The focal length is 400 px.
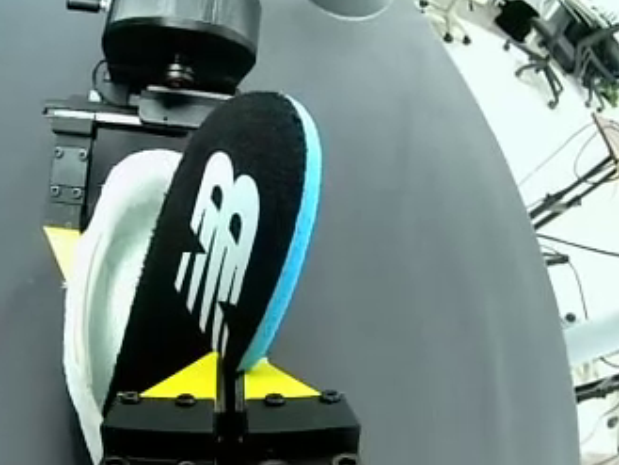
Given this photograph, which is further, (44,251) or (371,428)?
(371,428)

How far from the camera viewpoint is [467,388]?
0.29 metres

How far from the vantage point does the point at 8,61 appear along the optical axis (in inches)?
10.11

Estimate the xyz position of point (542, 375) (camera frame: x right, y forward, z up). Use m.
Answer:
(0.243, 0.336, -0.145)

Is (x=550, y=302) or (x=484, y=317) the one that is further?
(x=550, y=302)

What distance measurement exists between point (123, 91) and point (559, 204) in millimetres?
1348

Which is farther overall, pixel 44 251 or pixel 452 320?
pixel 452 320

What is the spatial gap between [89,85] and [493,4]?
4.21 metres

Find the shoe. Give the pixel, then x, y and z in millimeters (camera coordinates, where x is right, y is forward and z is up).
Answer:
[100,305], at (-91, 156, -34)

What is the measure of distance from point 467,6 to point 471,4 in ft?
0.14

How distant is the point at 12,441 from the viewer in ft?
0.52

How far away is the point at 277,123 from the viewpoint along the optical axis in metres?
0.10

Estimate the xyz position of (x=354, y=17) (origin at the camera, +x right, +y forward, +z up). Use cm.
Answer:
(4.9, 32.5, 19.3)

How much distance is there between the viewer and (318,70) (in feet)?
1.29

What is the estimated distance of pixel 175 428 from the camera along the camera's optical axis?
7.1cm

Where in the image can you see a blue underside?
[298,238]

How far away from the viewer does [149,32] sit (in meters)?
0.13

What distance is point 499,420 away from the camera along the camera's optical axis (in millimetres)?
295

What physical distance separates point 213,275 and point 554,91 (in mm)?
3351
